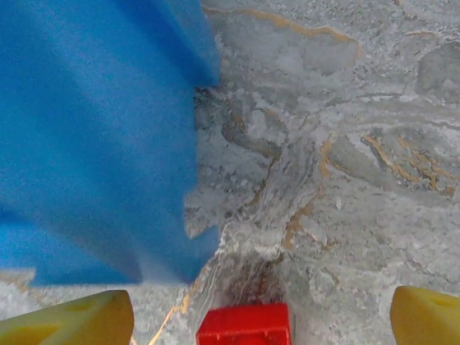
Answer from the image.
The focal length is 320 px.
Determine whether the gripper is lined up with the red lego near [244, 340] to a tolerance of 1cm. nope
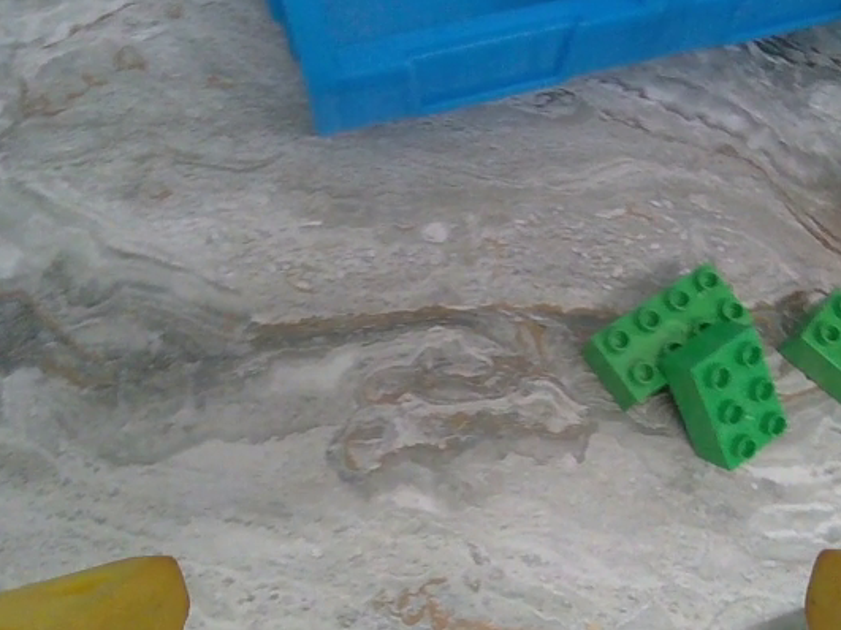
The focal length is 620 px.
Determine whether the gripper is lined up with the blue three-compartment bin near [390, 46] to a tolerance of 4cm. nope
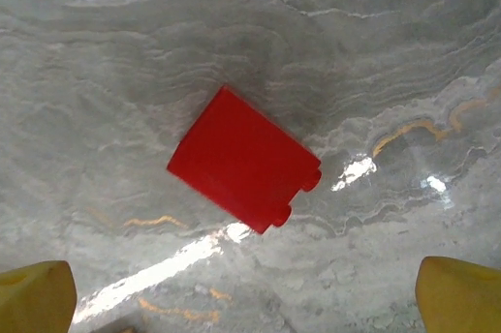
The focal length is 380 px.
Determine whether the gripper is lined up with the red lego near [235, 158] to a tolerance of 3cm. yep
